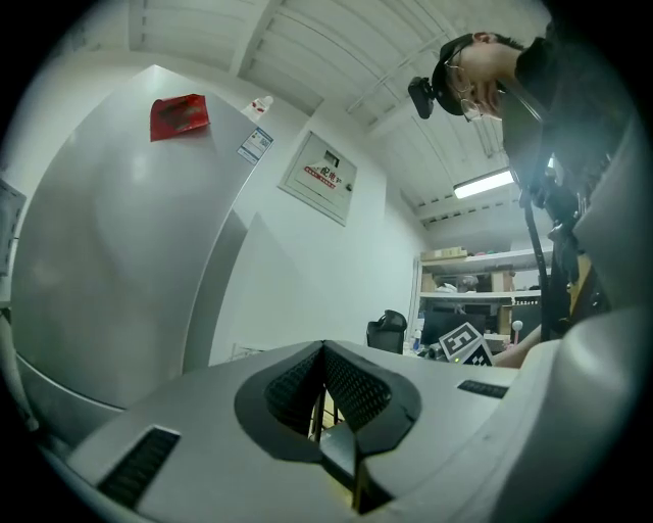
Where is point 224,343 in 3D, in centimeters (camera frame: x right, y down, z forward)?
(-42.7, 34.5, 54.4)

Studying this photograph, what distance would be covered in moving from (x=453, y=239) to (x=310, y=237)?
8.649ft

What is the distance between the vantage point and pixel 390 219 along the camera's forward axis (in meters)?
1.72

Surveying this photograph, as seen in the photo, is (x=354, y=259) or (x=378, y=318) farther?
(x=378, y=318)

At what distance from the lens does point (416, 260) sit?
199.8cm

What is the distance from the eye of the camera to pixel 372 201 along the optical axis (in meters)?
1.19

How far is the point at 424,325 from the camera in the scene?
4.603ft

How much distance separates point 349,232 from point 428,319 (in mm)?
1277

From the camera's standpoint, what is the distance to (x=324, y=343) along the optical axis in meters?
0.10

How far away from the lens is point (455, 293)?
148.1cm

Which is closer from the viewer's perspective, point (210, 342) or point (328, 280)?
point (210, 342)

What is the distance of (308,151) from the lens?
86.6 centimetres

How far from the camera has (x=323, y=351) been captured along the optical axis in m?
0.10

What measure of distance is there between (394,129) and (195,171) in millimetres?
1911

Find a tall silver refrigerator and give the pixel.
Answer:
(112, 255)

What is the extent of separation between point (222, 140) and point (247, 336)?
720mm

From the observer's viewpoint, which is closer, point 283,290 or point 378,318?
point 283,290

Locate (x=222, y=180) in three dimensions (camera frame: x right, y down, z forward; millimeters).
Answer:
(-254, -204, 314)
